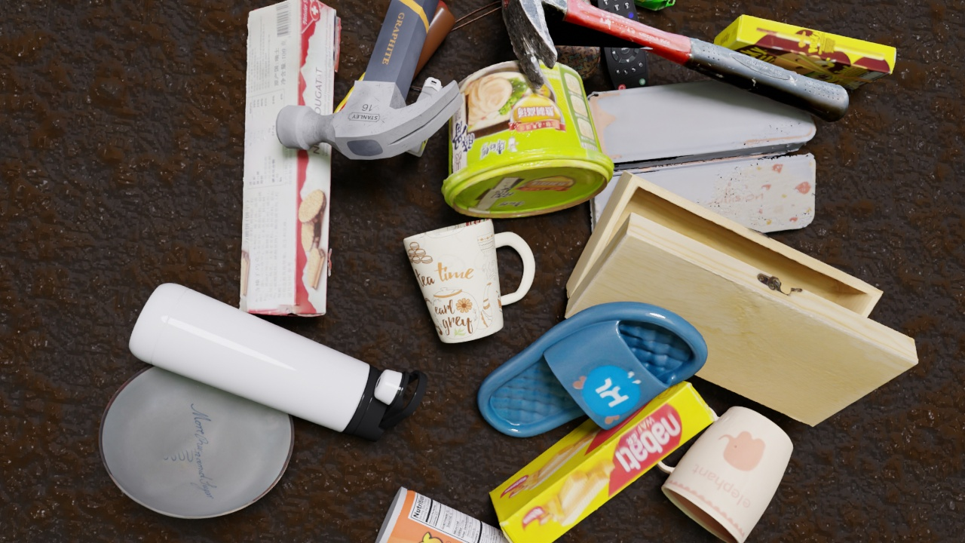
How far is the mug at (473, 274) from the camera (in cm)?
63.0
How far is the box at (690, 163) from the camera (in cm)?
65.5
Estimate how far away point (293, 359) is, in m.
0.55
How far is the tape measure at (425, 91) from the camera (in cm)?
62.4
